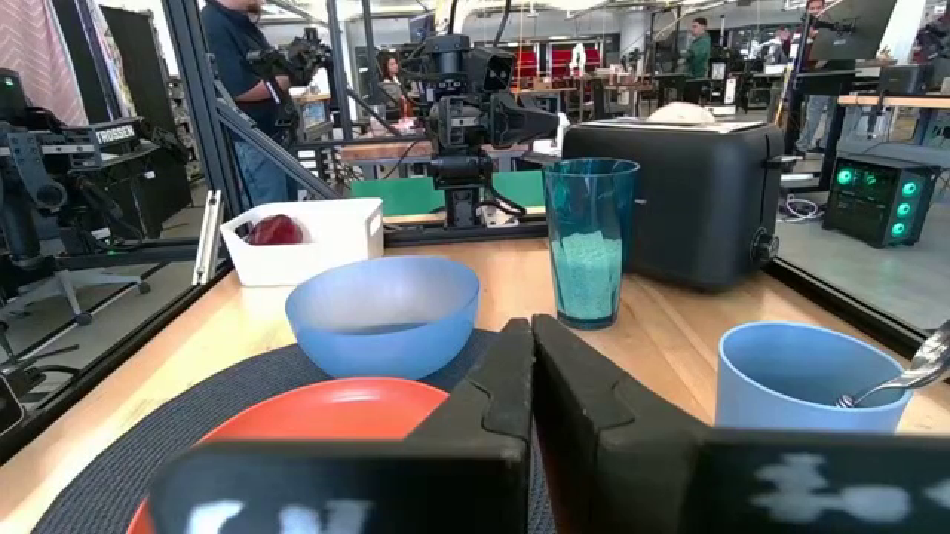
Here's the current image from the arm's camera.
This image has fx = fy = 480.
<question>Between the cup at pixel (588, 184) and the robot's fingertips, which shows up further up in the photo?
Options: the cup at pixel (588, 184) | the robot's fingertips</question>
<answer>the cup at pixel (588, 184)</answer>
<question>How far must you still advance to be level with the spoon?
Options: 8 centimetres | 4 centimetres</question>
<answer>8 centimetres</answer>
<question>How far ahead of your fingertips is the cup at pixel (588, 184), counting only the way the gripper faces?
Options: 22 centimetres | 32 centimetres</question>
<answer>32 centimetres</answer>
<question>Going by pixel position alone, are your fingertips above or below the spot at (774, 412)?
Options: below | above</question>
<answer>above</answer>
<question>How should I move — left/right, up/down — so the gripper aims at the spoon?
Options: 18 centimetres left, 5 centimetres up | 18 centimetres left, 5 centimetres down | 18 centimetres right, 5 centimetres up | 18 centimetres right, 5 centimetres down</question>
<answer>18 centimetres right, 5 centimetres down</answer>
